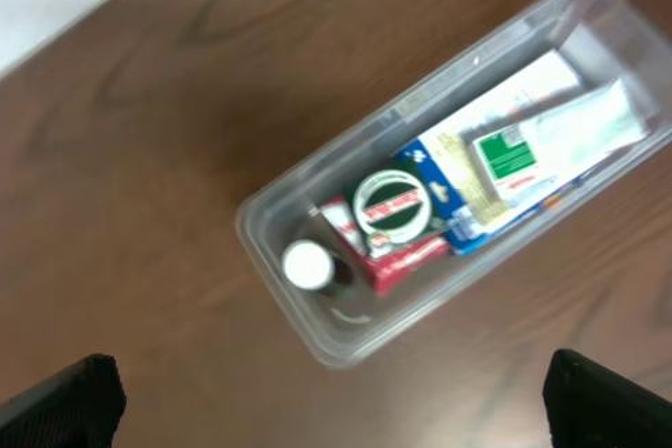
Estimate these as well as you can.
> How long is the container, as best you can tell, in centimeters? Use a full sentence.
End to end, the container spans about 32.7 centimetres.
